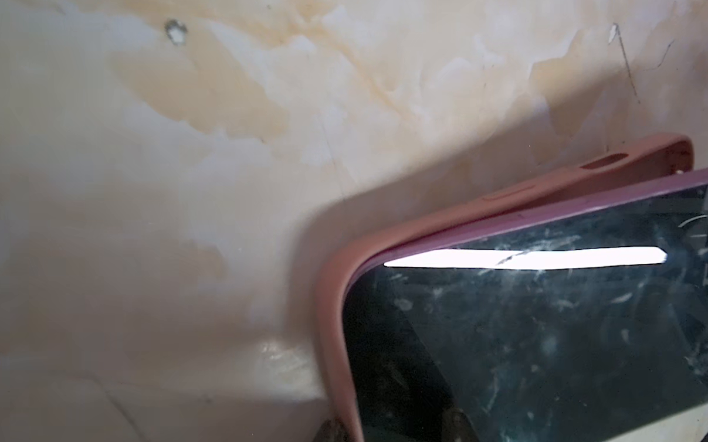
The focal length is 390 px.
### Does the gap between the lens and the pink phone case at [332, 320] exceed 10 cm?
Nope

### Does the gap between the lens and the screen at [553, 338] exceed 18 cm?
Nope

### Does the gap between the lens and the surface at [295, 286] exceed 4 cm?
Yep

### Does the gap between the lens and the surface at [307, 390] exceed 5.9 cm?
Yep

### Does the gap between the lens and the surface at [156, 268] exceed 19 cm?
Nope

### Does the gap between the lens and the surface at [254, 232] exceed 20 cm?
Nope

